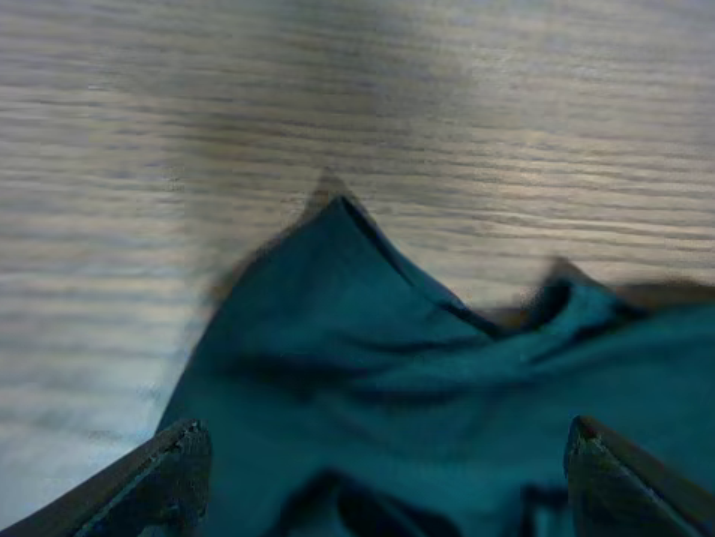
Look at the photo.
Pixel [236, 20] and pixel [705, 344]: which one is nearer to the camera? pixel [236, 20]
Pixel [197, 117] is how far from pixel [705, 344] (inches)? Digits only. 10.0
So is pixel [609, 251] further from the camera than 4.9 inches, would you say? Yes.
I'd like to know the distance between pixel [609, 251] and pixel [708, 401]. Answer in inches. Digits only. 3.6
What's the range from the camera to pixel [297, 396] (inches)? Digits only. 7.8
